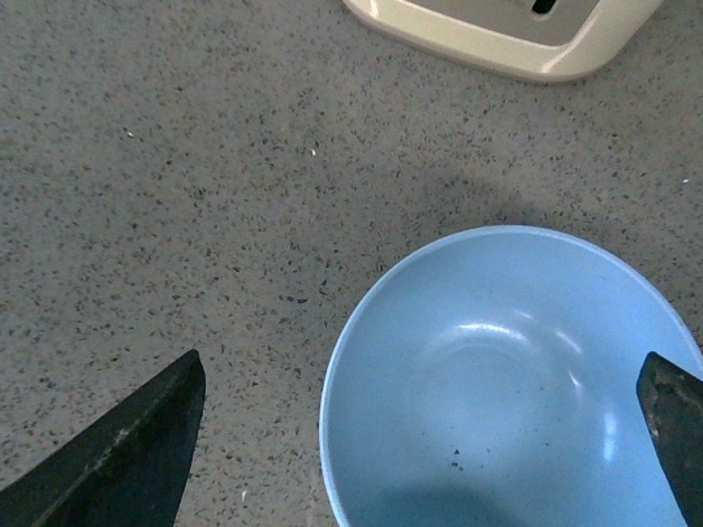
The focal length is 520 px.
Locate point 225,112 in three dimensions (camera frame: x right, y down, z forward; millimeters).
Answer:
(-59, -72, 248)

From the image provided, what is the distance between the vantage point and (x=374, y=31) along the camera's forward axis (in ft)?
0.86

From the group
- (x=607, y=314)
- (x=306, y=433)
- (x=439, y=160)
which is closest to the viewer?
(x=607, y=314)

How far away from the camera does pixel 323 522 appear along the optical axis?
209 mm

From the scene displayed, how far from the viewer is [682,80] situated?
26.1 cm

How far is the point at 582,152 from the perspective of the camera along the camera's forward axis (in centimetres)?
24.9

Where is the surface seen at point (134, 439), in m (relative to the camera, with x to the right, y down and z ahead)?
(-0.031, 0.025, 0.076)

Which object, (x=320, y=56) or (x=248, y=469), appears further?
(x=320, y=56)

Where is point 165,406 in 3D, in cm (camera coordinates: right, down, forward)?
(-3.0, 2.3, 8.4)

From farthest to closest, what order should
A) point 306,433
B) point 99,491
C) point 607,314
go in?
point 306,433 → point 607,314 → point 99,491

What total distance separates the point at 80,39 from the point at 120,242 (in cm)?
10.8

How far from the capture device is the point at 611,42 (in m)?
0.21

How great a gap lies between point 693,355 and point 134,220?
0.742 feet

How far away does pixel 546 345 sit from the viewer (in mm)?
216

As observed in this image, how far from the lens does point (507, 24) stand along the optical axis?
207mm

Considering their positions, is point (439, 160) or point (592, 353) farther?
point (439, 160)

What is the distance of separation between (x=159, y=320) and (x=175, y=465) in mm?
145

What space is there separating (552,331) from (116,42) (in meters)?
0.24

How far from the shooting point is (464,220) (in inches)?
9.42

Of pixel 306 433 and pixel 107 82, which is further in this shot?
pixel 107 82

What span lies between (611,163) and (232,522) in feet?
0.77

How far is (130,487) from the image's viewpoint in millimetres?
75

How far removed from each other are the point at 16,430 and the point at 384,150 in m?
0.20
